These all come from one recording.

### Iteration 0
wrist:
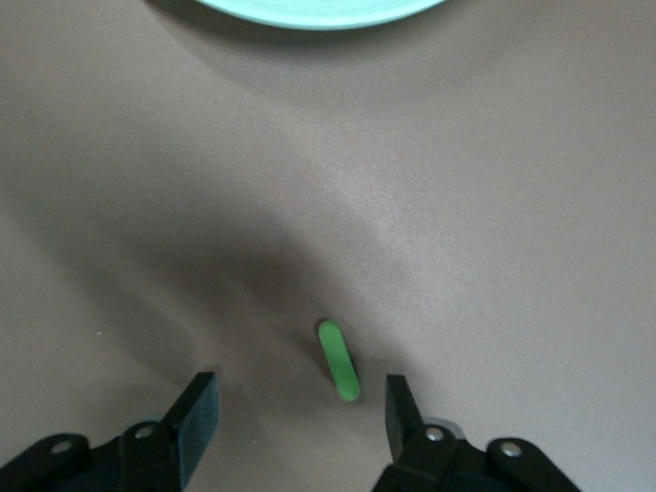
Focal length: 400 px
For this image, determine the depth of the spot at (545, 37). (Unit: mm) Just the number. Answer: 165
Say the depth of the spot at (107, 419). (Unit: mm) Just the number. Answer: 162

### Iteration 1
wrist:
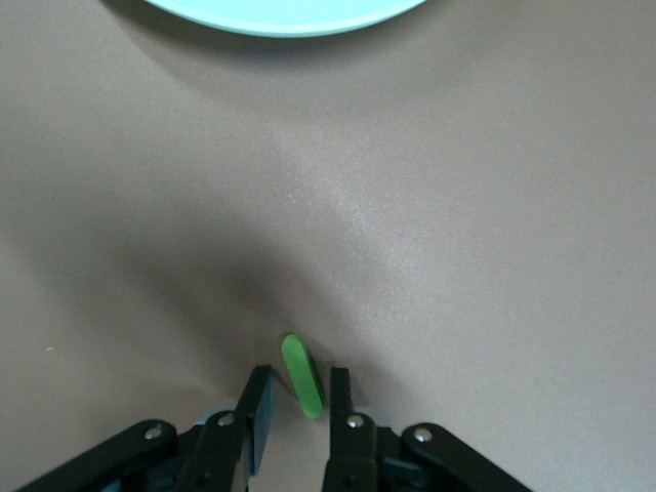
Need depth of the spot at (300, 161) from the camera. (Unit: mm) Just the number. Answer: 158
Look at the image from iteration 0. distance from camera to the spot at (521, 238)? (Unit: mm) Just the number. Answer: 169

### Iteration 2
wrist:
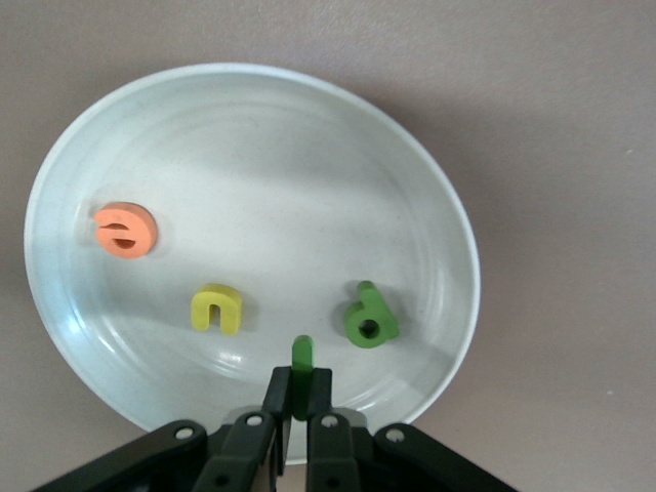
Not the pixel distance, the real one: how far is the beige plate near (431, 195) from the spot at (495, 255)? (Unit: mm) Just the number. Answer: 53

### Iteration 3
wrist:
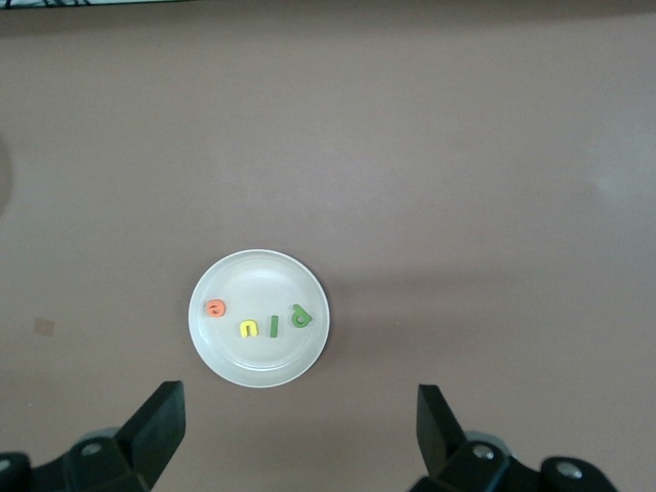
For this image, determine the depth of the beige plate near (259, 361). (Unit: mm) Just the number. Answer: 579
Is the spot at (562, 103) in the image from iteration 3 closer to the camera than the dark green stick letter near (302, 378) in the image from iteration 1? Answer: No.
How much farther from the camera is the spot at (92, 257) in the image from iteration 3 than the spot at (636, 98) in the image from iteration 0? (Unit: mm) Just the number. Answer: 411

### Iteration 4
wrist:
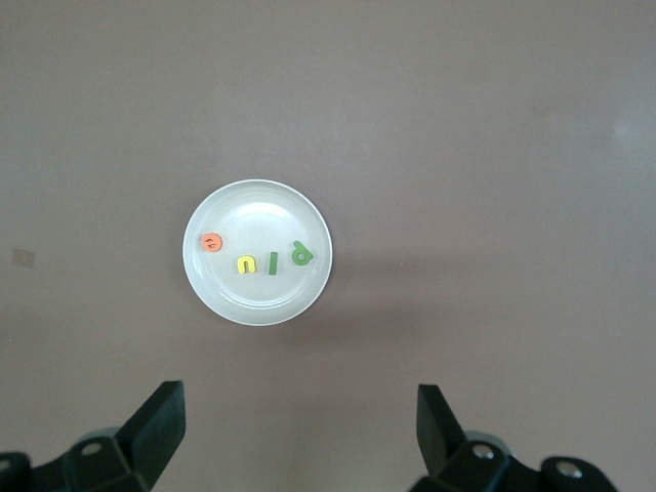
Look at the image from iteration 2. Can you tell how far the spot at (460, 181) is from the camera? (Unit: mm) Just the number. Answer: 175
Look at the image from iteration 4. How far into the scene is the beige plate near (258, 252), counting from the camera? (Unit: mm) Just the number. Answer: 549
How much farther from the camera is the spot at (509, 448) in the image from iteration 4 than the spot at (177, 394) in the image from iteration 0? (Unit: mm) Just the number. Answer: 436
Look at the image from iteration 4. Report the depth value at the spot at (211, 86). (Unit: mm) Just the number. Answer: 521
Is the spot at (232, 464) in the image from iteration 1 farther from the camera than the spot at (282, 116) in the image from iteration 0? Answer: No.
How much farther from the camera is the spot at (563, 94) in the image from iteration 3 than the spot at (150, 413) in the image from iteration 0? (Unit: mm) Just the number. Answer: 391
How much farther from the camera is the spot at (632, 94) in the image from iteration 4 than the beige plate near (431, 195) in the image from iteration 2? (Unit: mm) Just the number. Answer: 376
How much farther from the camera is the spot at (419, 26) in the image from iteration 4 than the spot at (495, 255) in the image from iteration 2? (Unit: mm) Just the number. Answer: 330
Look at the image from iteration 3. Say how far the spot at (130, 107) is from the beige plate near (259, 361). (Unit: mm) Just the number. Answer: 411
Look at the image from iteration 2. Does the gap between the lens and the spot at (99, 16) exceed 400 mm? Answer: No.
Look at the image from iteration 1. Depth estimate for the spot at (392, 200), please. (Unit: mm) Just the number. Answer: 162
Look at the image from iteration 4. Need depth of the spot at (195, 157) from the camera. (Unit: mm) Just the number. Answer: 533
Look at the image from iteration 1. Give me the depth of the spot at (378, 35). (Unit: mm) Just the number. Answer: 159
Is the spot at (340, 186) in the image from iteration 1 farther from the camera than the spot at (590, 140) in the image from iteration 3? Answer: No.
